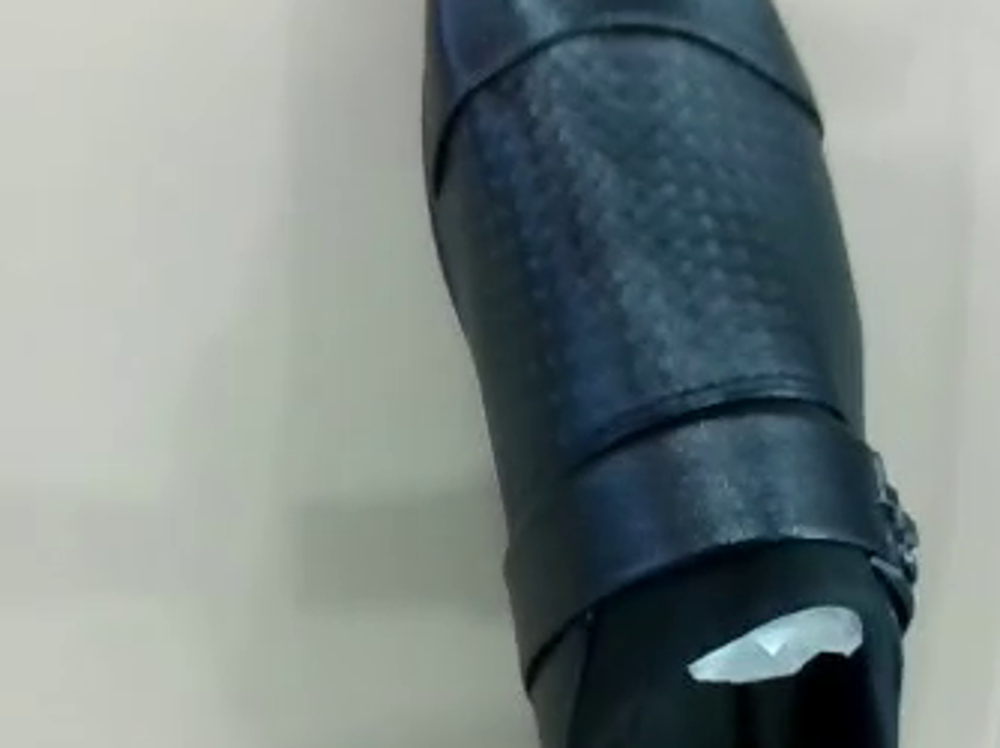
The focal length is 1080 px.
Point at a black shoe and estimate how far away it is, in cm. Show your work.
Pixel: (630, 198)
Opposite edges: (497, 473), (862, 402)
Size in pixels = √((862 − 497)² + (473 − 402)²) = 372 px
Actual size ≈ 6.8 cm
Depth = focal length × actual size / size in pixels = 1080 × 6.8 / 372 = 19.7 cm
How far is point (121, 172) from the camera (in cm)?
22.8
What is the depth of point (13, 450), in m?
0.243
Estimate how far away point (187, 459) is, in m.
0.246
